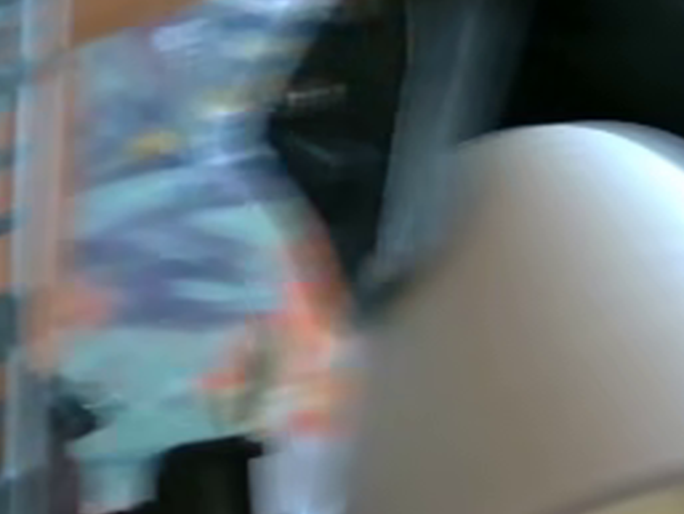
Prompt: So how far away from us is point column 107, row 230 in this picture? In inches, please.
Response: about 40.4 inches

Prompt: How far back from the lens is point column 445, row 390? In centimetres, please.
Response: about 9.2 centimetres

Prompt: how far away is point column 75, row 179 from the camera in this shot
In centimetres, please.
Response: about 95.5 centimetres

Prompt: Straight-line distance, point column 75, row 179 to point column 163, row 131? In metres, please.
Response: about 0.114 metres

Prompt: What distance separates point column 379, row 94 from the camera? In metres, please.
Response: about 0.157 metres

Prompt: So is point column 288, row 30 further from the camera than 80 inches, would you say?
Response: no

